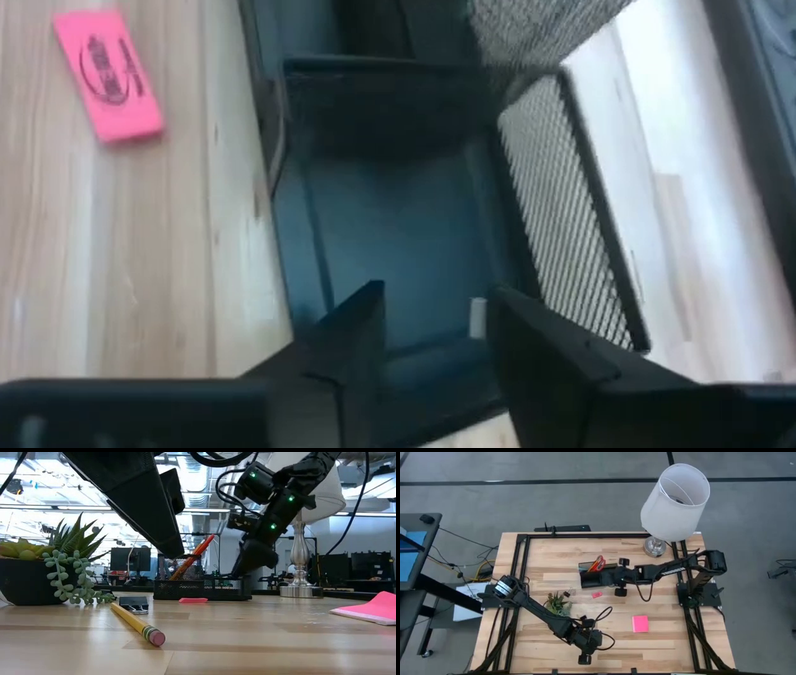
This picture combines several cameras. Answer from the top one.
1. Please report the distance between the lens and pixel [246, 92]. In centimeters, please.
15.9 cm
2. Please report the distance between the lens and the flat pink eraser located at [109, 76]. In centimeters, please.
13.6 cm
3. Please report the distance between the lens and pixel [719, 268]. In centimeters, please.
23.6 cm
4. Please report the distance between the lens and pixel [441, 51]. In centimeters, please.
14.0 cm
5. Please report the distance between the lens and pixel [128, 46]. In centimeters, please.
14.0 cm
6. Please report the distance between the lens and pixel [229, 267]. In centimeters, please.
14.2 cm
